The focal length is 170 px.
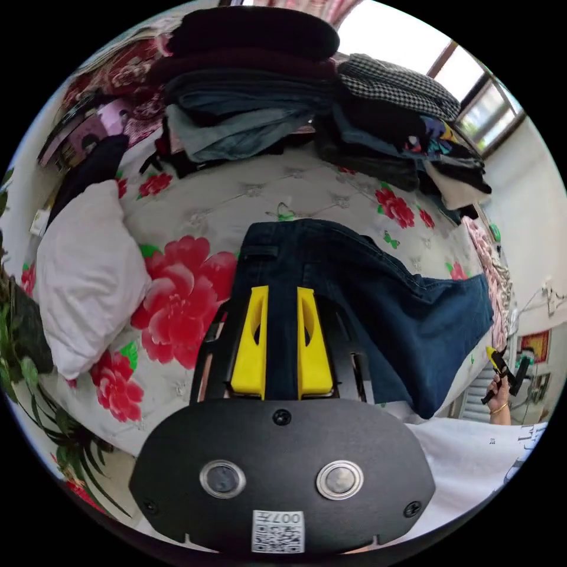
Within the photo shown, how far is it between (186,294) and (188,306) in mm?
18

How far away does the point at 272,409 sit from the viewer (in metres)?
0.05

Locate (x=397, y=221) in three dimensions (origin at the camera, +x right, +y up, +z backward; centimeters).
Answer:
(30.1, 18.0, -36.7)

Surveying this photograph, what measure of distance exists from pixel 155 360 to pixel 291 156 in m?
0.53

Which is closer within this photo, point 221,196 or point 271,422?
point 271,422

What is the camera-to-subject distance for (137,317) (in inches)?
8.00

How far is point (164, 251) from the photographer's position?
0.24 meters

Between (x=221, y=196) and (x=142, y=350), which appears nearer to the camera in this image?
(x=142, y=350)

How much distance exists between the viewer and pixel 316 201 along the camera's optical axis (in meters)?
0.32

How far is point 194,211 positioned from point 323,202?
0.26 m

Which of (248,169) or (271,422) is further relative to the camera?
(248,169)

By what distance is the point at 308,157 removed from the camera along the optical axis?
0.36m

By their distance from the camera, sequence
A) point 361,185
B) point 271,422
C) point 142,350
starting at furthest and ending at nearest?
point 361,185 → point 142,350 → point 271,422

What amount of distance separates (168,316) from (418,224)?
656mm

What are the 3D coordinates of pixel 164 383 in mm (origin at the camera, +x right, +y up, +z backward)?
(-183, -145, -189)

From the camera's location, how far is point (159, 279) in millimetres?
224

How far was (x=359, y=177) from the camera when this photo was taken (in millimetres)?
384

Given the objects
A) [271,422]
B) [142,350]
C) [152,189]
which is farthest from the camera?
[152,189]

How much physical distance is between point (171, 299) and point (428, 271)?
578 mm

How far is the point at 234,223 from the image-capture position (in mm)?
271

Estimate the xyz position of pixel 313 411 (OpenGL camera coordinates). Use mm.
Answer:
(10, -42, -48)

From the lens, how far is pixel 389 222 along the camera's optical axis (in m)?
0.36

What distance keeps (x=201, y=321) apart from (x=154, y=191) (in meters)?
0.31
